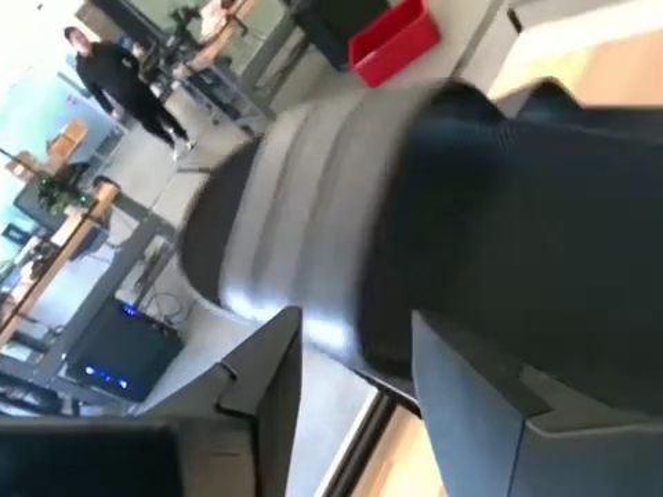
From the lens, the surface at [79, 354] is about 2.4 m away.
The distance separating the surface at [188, 115] and the surface at [53, 191] is roughly 2.1 m.
From the viewpoint of this photo, the surface at [57, 185] is 2.7 m away.
